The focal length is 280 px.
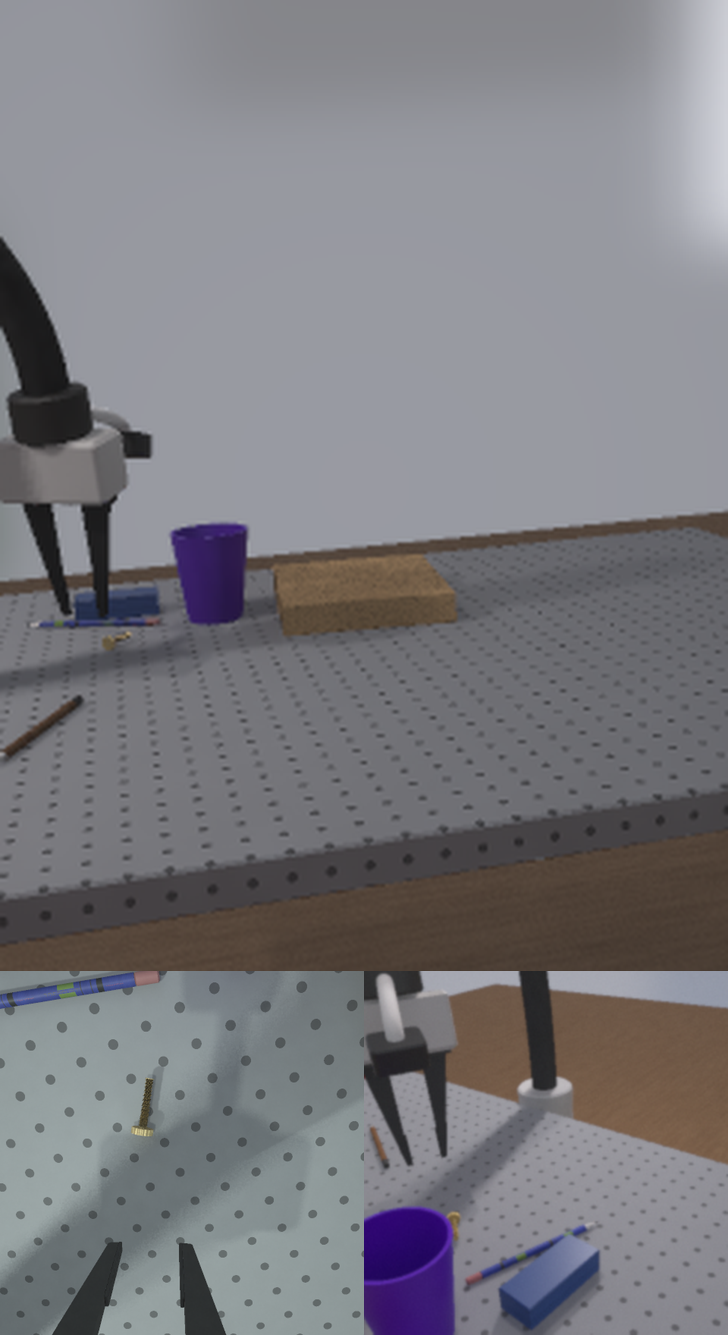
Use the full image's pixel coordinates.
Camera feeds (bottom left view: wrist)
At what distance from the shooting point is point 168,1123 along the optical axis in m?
0.187

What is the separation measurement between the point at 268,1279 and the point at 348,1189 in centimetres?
8.9

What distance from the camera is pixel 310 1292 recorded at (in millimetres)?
217

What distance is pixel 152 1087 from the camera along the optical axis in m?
0.182

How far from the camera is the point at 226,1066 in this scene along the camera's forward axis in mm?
180

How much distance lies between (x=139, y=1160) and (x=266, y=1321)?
16.4 centimetres

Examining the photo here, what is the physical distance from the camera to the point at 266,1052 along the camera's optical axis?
179 millimetres

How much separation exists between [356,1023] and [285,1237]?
0.491 feet

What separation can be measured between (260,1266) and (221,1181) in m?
0.074

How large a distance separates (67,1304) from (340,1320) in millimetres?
216

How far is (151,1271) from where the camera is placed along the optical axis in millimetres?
210

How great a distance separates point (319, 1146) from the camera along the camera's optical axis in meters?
0.193

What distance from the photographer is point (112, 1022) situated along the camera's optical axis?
0.173 metres

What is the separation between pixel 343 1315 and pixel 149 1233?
16.6cm

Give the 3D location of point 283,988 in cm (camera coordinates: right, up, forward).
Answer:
(6.2, 10.0, 17.1)

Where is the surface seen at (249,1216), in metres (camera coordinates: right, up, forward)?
(0.048, -0.046, 0.203)

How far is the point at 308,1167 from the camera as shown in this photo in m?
0.196

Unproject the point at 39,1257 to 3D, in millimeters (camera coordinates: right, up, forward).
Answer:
(-108, -79, 206)
